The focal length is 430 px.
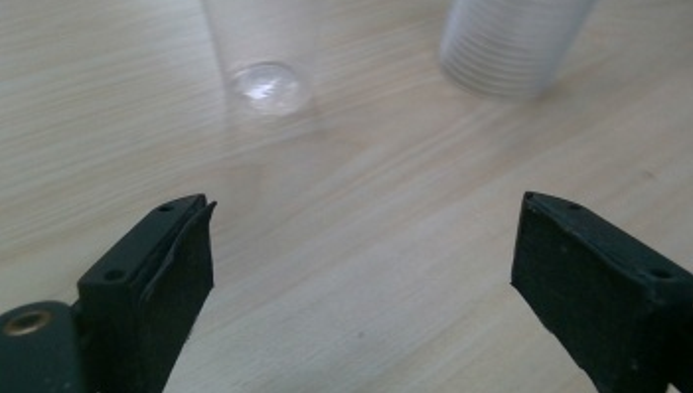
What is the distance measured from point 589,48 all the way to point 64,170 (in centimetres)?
32.8

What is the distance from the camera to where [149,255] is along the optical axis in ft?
0.23

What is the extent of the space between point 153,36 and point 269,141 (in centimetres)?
11.8

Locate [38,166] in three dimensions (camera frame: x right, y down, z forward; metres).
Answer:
(-0.149, -0.014, 0.197)

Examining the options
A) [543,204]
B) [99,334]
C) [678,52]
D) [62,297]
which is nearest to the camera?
[99,334]

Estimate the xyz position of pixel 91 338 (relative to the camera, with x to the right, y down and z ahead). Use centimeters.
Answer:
(-4.0, 2.2, 6.4)

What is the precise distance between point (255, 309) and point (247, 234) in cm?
3.5

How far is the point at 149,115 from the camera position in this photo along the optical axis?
0.734ft

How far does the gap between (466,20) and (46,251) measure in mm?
233

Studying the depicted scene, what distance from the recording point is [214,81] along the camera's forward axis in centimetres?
24.4

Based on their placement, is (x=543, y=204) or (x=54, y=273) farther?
(x=54, y=273)

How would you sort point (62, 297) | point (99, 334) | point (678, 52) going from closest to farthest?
point (99, 334), point (62, 297), point (678, 52)

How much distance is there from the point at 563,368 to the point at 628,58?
0.746 feet

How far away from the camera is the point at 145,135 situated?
215mm

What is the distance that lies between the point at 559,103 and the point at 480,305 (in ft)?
0.48

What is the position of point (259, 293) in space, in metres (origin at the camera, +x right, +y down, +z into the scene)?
(-0.035, 0.039, 0.172)

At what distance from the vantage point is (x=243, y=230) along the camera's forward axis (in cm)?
18.8

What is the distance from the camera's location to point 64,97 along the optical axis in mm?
226

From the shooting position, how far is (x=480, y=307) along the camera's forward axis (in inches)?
7.04

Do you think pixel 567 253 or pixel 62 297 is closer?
pixel 567 253

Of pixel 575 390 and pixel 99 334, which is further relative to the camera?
pixel 575 390

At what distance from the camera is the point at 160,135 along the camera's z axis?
21.6 cm

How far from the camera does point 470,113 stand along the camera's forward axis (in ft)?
0.81
